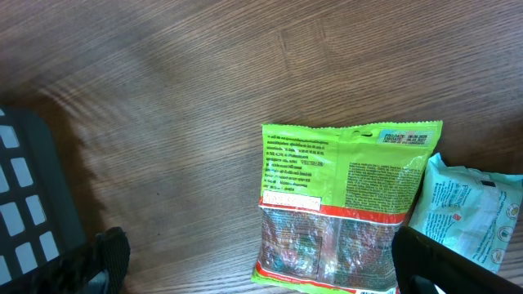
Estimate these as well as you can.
### Do I correct left or right to get aligned with the green snack bag at 341,172?
[A] left [B] right
[B]

### From the fingertips, how far forward (along the gripper axis) is the green snack bag at 341,172?
[A] 19.6 centimeters [B] 11.8 centimeters
[B]

